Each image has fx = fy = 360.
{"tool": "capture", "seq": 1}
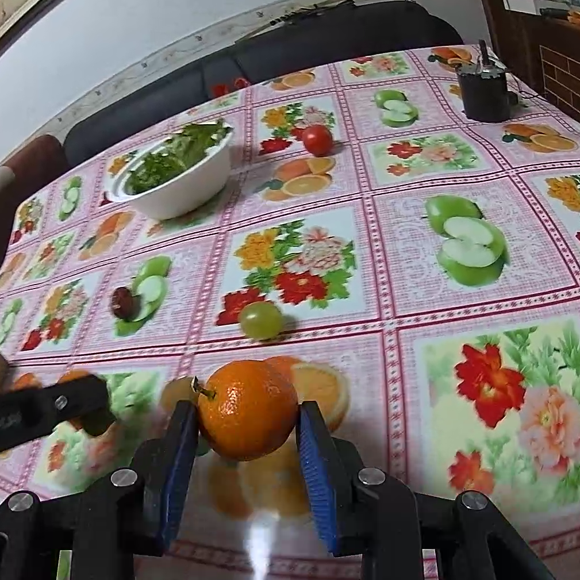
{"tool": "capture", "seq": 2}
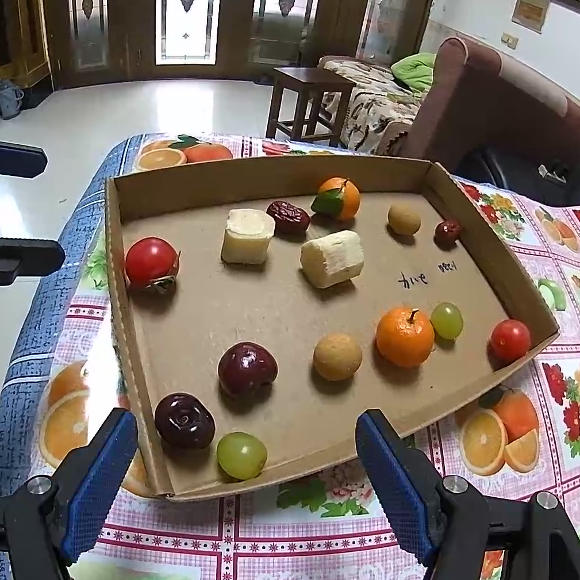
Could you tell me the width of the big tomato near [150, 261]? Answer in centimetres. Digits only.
3.2

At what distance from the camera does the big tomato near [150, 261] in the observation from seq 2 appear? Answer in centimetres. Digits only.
19.4

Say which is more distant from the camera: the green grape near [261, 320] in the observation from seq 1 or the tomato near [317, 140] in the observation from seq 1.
tomato

